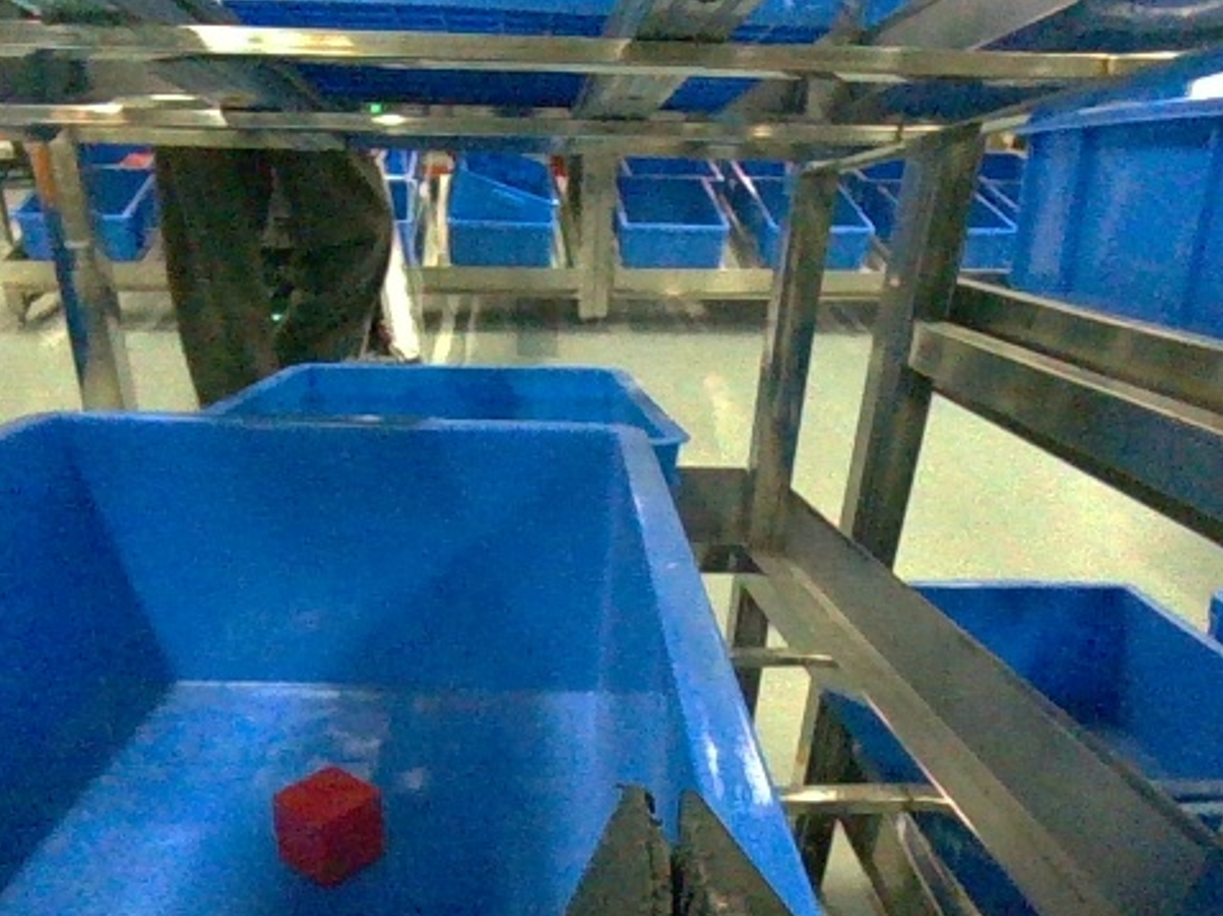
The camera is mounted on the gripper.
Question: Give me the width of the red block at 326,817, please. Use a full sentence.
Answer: A grasp on the red block at 326,817 requires a jaw opening of about 1.9in.

